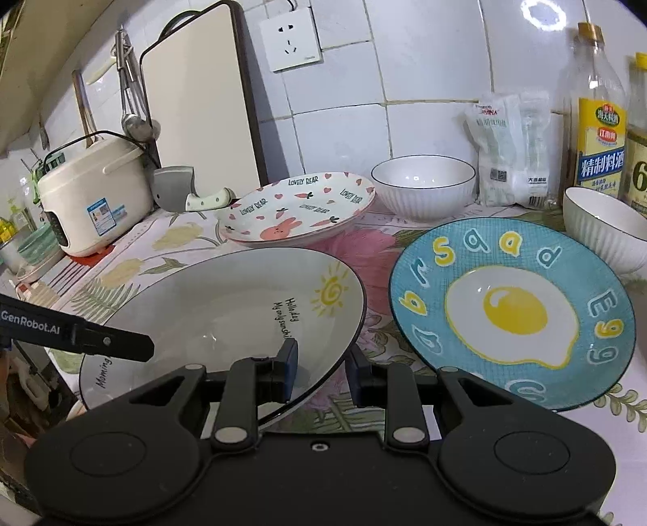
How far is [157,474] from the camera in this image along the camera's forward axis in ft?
0.13

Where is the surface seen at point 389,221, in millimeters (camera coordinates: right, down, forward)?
(84, -71, 347)

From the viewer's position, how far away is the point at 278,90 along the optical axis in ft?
1.33

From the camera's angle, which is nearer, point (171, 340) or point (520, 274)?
point (171, 340)

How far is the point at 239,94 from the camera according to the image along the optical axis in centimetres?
39.2

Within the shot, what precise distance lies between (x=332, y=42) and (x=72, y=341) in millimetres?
445

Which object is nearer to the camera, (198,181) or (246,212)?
(246,212)

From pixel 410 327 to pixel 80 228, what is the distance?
2.007 feet

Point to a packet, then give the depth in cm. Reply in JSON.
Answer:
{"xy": [509, 150], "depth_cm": 28.2}

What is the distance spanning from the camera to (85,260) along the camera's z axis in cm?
50.2

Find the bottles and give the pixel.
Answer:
(598, 121)

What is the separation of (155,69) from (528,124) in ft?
2.10

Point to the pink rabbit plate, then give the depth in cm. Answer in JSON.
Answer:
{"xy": [299, 211], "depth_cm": 40.3}

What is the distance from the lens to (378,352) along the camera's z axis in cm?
20.4

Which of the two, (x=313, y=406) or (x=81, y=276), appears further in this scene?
(x=81, y=276)

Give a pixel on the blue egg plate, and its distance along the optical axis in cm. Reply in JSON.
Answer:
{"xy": [513, 312], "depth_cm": 19.7}

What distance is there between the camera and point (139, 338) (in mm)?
165

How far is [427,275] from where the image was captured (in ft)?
0.77

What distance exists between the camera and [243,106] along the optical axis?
0.40 metres

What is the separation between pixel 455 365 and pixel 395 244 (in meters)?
0.17

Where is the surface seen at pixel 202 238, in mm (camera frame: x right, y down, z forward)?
(-173, -62, 422)
